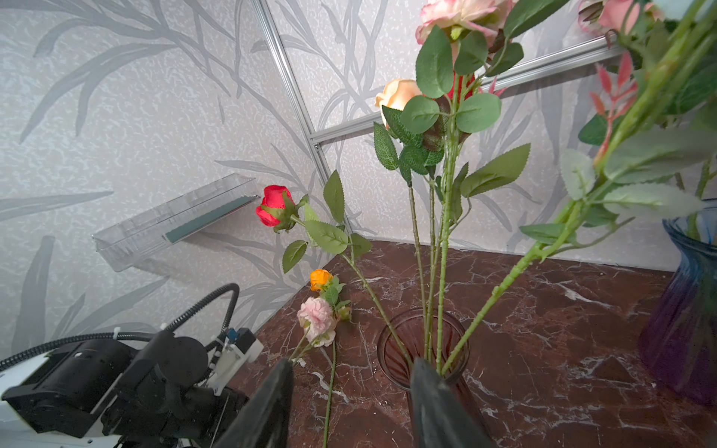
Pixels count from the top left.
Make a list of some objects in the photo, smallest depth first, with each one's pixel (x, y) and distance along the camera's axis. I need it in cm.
peach rose: [396, 95], 27.4 cm
dark red glass vase: [409, 325], 31.3 cm
red rose: [273, 198], 36.5 cm
pink flower: [316, 316], 54.8 cm
clear plastic wall shelf: [125, 244], 59.4 cm
orange flower: [319, 278], 76.4 cm

